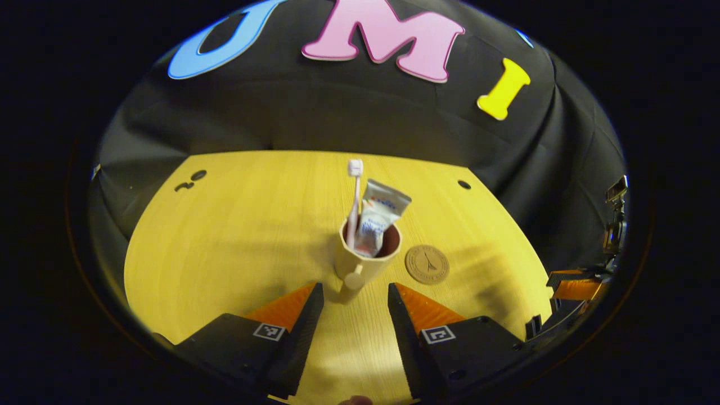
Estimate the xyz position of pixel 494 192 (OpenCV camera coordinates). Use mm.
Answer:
(727, -91, 769)

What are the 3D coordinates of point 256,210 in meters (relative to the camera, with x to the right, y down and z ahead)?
(-0.205, 0.007, 0.321)

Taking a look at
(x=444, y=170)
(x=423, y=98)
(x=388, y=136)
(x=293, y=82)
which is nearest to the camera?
(x=293, y=82)

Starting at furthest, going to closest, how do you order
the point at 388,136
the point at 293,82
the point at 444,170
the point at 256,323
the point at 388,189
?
the point at 444,170 > the point at 388,136 > the point at 293,82 > the point at 388,189 > the point at 256,323

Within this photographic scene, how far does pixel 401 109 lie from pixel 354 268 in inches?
16.67

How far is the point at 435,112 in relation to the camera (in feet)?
1.28

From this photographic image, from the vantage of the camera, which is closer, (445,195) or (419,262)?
(419,262)

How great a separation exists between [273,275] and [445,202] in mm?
443

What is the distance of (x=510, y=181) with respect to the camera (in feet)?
2.15

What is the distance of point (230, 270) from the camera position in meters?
0.22

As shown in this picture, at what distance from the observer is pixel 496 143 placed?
1.610 ft

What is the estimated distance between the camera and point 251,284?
215mm

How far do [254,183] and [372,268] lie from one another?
0.35 metres

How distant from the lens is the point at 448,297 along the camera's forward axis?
0.817 ft

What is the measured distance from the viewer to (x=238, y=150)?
1.409ft

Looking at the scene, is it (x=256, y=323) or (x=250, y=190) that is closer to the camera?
(x=256, y=323)

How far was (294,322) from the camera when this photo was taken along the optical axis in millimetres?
81

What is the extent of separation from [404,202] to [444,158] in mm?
508

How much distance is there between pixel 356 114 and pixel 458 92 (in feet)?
0.93

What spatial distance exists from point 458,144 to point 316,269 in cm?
58.5

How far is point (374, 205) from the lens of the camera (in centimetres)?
19.2

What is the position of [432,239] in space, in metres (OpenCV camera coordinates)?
(0.153, 0.075, 0.348)

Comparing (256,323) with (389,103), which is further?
(389,103)
